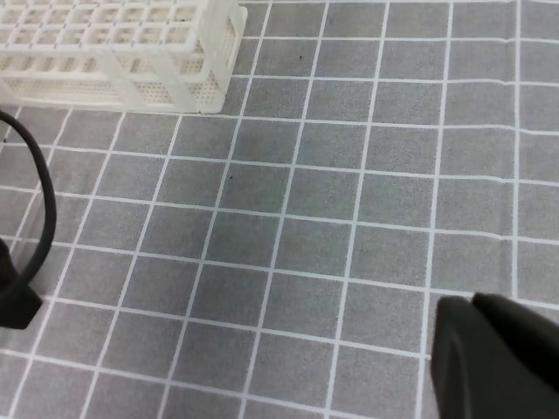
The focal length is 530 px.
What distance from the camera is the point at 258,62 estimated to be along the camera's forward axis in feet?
1.338

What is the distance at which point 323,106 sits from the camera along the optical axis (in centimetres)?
37.8

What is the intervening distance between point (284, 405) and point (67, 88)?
0.288 m

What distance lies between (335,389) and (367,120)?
0.181m

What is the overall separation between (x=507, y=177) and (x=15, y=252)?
332 mm

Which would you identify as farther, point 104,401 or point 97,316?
point 97,316

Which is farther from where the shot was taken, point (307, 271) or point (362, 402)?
point (307, 271)

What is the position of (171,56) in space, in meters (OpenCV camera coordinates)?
(-0.064, -0.108, 0.344)

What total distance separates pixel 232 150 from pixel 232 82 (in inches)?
2.43

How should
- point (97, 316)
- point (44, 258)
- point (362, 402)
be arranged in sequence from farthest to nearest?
1. point (44, 258)
2. point (97, 316)
3. point (362, 402)

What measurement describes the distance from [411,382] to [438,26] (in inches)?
10.02

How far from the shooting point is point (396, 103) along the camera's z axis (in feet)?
1.206

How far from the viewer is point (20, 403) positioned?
1.070 ft

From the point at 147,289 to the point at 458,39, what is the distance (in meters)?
0.277

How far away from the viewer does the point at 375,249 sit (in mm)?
325

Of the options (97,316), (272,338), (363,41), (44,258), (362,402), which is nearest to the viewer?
(362,402)

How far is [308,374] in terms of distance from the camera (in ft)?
0.986

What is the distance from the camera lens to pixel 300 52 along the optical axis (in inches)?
15.89

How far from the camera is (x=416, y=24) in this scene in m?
0.394

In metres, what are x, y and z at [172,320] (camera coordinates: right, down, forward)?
(-0.061, 0.060, 0.330)

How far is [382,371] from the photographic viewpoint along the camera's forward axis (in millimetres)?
294

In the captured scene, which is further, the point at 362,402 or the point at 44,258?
the point at 44,258

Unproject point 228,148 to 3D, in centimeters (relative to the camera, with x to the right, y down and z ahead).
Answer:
(-3.0, -5.4, 37.9)
